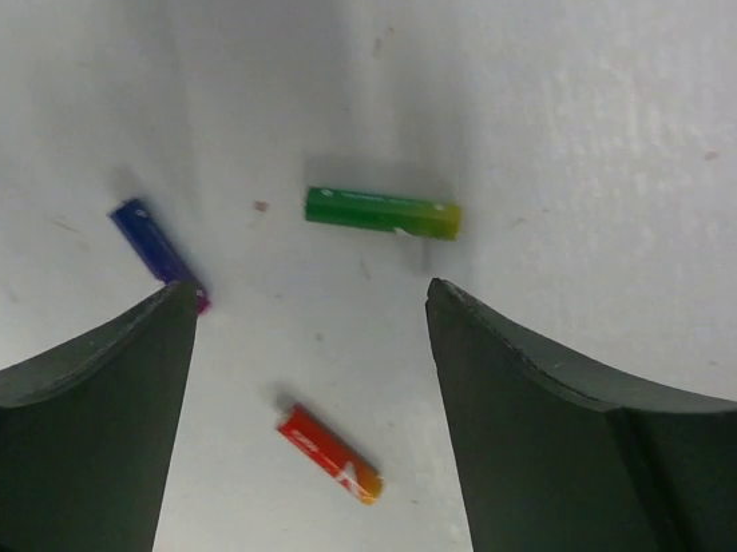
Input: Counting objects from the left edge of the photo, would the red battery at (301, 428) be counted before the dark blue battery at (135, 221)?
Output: No
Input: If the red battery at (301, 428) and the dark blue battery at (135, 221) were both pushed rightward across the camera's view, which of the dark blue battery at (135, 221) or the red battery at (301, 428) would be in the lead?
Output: The red battery
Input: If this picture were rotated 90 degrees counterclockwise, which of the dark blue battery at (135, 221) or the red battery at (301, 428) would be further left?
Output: The dark blue battery
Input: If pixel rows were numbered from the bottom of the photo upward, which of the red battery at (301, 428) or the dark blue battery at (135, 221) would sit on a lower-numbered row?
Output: The red battery
